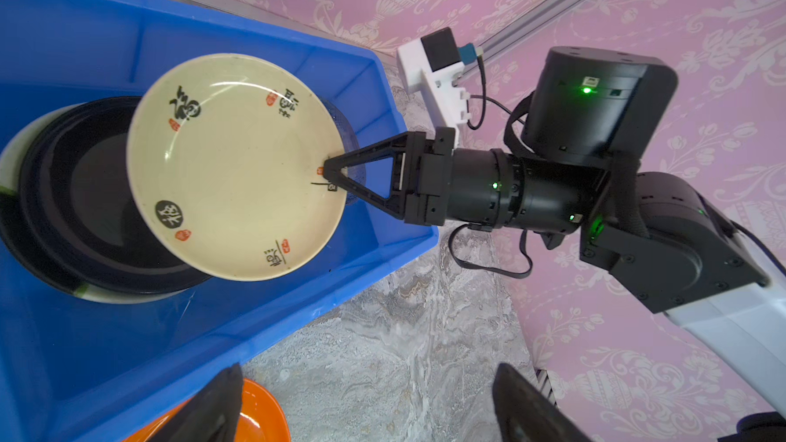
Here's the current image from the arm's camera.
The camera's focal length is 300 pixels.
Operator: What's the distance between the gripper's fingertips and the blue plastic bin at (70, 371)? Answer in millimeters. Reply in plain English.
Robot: 231 mm.
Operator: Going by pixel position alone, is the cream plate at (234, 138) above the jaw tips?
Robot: Yes.
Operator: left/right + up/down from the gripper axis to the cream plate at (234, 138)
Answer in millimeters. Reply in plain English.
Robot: Aligning the claw with the cream plate at (234, 138) in the gripper's own frame takes 96 mm left and 34 mm up.
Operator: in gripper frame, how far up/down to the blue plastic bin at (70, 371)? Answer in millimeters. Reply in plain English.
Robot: The up/down offset of the blue plastic bin at (70, 371) from the tool axis, in gripper coordinates, is 92 mm down.
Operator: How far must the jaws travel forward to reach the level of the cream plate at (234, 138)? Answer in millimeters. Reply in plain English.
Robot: Roughly 160 mm ahead of the tips.
